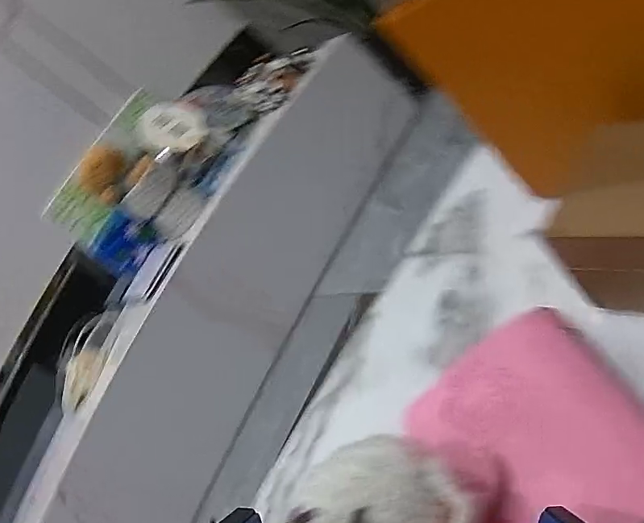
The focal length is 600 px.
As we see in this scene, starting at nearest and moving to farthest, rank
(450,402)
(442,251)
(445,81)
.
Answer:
(450,402)
(445,81)
(442,251)

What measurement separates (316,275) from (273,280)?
0.340 feet

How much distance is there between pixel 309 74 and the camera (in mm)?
1385

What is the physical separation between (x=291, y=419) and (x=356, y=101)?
77.2cm

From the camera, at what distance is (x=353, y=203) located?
1.39 meters

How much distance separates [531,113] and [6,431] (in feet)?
4.41

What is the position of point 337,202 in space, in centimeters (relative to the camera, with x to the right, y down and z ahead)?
(3.3, -13.4, 136.9)

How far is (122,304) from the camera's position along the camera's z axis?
1.31 metres

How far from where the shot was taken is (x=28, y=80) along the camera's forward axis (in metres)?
1.26

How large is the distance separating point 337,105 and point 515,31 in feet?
4.10

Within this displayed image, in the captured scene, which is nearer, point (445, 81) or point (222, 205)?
point (445, 81)

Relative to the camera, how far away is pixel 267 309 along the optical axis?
125.4 centimetres

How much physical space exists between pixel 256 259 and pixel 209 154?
0.29 meters

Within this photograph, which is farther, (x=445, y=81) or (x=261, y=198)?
(x=261, y=198)

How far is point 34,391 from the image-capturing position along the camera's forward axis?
124.9 centimetres

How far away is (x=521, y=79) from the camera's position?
19.3 centimetres

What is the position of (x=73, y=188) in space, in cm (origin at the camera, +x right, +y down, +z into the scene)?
(-55.9, -18.1, 127.6)

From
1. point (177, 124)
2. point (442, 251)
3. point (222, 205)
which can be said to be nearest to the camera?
point (442, 251)

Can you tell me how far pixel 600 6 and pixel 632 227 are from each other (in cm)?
7.0

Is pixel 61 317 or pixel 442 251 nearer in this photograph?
pixel 442 251

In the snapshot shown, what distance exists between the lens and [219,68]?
152.2 cm

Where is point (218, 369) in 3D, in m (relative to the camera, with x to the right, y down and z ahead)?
(-0.210, 0.211, 1.187)

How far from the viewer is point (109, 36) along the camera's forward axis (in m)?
1.37
